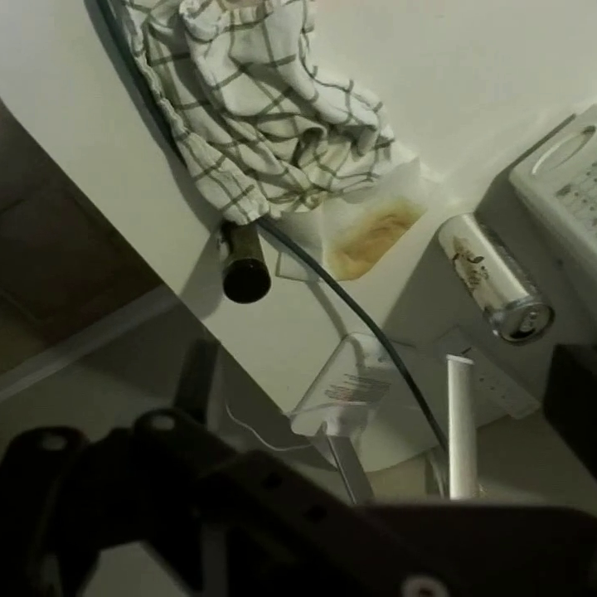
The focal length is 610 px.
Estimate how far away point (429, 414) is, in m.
0.76
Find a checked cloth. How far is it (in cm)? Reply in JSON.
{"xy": [269, 108], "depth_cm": 49.2}
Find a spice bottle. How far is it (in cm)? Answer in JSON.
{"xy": [245, 264], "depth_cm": 55.2}
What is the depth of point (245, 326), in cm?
70.9
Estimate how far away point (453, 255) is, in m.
0.63
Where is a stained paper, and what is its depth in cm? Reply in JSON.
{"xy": [373, 240], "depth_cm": 65.4}
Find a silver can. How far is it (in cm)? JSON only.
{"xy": [493, 278], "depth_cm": 57.8}
